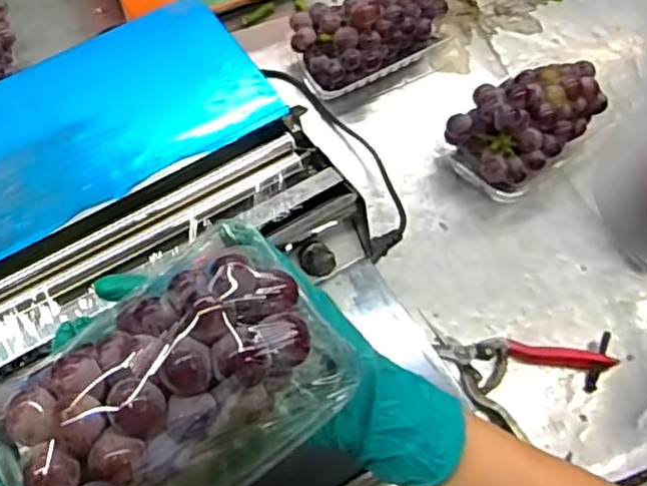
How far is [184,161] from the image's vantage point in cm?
52.6

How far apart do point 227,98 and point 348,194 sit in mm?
137

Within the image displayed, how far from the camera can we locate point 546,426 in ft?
2.16

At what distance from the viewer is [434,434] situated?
1.206 ft

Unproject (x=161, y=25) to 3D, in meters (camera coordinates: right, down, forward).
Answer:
(-0.155, -0.208, 0.601)

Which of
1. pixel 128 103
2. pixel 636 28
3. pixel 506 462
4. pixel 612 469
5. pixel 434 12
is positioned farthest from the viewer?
pixel 636 28

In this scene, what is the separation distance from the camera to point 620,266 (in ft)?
2.47

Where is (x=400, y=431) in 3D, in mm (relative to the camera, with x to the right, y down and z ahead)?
(34, 94, 363)

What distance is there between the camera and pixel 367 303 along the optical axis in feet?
1.87

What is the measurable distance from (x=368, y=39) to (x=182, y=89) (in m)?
0.28

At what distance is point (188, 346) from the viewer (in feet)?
0.94

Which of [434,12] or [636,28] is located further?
[636,28]

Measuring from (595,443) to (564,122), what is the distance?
303 millimetres

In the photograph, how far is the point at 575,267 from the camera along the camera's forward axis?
0.74m

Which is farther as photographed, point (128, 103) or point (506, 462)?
point (128, 103)

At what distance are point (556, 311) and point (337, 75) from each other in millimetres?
335

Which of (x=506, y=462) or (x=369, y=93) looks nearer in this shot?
(x=506, y=462)

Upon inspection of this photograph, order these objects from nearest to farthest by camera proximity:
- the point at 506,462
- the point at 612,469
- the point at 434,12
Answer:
the point at 506,462 < the point at 612,469 < the point at 434,12

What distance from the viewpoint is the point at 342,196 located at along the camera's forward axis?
0.53 meters

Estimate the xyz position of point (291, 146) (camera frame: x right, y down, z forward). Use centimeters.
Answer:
(-3.0, -8.3, 55.8)

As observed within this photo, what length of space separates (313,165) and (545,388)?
0.30 metres

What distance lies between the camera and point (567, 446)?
655 mm

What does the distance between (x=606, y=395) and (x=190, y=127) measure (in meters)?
0.45
